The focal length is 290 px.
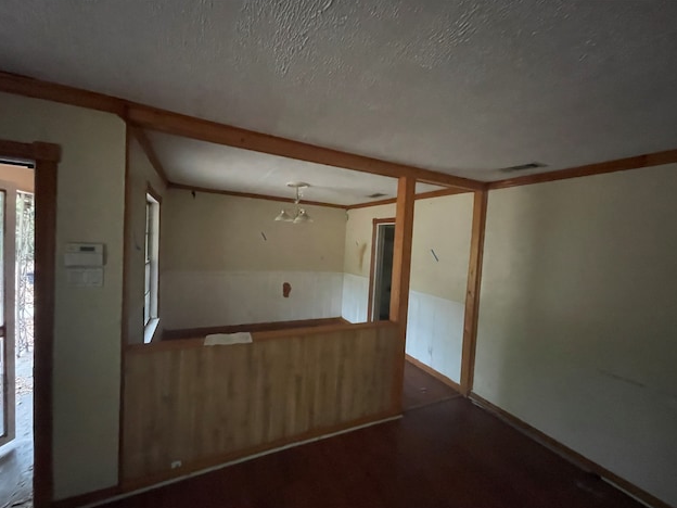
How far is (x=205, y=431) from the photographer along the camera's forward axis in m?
1.84

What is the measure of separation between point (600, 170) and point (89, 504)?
375cm

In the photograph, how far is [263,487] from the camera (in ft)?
5.70

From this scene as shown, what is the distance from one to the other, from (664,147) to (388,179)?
6.14 feet

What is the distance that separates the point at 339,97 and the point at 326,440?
2290 millimetres

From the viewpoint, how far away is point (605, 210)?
2.05 meters

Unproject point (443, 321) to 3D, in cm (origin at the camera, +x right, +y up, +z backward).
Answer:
(120, -77, -334)

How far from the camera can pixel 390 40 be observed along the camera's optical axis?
96 centimetres

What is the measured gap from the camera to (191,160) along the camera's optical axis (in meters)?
2.56

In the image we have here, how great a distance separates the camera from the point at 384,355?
2.45m

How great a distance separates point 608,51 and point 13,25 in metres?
1.94

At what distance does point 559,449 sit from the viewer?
2231 mm

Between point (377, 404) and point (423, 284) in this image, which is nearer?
point (377, 404)

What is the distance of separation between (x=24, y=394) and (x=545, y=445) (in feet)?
13.8

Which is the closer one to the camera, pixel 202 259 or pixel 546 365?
pixel 546 365

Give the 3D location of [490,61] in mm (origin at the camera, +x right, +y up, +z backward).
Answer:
(535, 678, -1031)

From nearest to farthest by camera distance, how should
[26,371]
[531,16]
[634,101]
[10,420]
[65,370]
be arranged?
[531,16], [634,101], [65,370], [10,420], [26,371]

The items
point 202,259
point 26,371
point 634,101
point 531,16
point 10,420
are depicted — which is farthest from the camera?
point 202,259

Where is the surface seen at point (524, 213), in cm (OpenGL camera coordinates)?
(163, 36, -256)

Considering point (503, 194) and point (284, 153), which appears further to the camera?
point (503, 194)

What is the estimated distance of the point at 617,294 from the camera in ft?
6.45

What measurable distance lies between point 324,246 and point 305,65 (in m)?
4.07

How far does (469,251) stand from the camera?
10.0 ft
